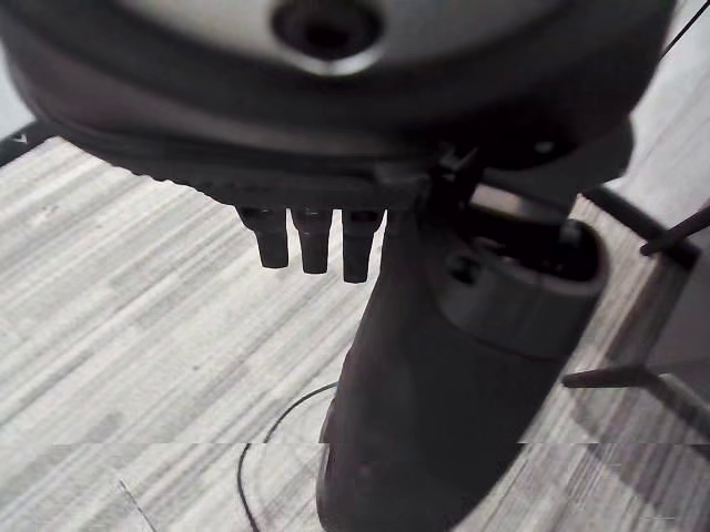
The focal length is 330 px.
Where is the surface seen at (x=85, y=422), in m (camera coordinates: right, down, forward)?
(-0.451, 0.240, 0.558)

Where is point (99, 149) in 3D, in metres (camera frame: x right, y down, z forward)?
(-0.047, -0.024, 0.061)

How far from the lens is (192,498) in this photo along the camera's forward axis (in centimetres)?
52.3

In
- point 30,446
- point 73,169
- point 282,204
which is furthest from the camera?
point 73,169

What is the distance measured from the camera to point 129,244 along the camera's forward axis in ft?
2.353

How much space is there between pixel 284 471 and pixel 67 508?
1.077 ft

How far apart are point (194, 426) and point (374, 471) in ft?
1.966

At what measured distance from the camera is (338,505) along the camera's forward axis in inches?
3.54

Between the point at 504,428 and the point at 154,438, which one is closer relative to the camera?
the point at 504,428

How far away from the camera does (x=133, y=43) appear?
0.144ft

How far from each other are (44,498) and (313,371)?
448 mm

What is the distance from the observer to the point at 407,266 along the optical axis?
6.9 cm

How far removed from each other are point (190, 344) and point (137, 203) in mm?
369

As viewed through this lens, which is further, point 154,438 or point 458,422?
point 154,438

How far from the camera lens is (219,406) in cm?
59.4

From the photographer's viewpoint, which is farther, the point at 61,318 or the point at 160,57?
the point at 61,318

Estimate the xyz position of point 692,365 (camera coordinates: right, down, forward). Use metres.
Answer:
(0.391, 0.100, 0.385)

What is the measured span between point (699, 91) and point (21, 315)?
4.328 ft

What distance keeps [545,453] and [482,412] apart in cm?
68.6

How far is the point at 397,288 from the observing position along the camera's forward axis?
0.071 metres

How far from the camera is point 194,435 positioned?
570 mm

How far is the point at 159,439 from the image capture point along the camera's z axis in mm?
562

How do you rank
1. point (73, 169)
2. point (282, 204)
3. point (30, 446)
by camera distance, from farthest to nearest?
point (73, 169) → point (30, 446) → point (282, 204)
